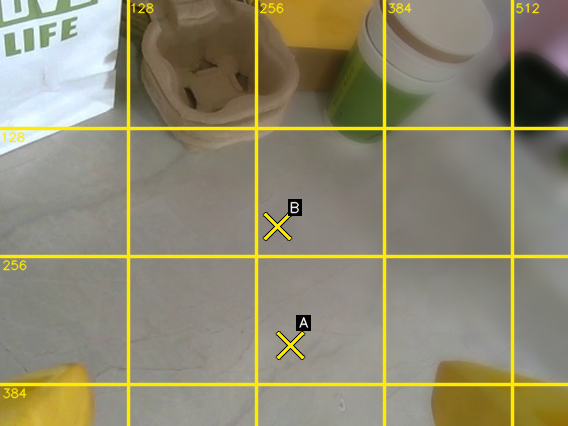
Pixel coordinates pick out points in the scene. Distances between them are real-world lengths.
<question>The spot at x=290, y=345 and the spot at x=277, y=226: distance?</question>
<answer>3.8 inches</answer>
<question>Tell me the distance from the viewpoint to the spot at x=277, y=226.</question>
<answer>14.8 inches</answer>
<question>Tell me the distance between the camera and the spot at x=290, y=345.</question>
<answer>13.2 inches</answer>
